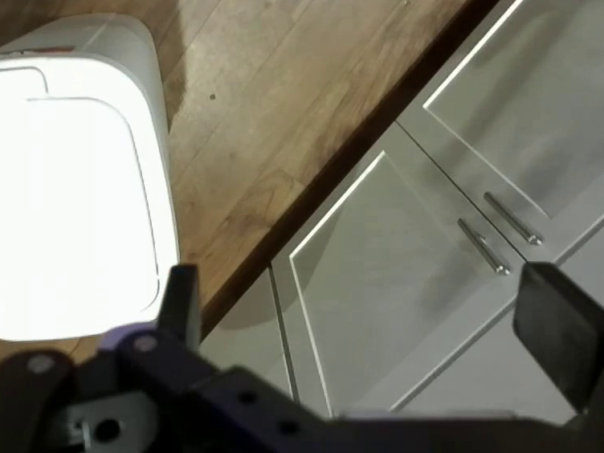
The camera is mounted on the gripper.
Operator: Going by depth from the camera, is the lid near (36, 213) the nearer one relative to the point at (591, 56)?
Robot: Yep.
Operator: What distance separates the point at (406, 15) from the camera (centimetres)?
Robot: 126.7 centimetres.
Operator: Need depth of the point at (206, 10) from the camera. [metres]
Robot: 1.196 metres.
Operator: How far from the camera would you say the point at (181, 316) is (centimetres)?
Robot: 12.7 centimetres.
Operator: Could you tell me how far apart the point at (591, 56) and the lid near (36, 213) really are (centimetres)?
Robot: 78.5 centimetres.
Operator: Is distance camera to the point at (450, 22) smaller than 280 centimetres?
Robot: Yep.
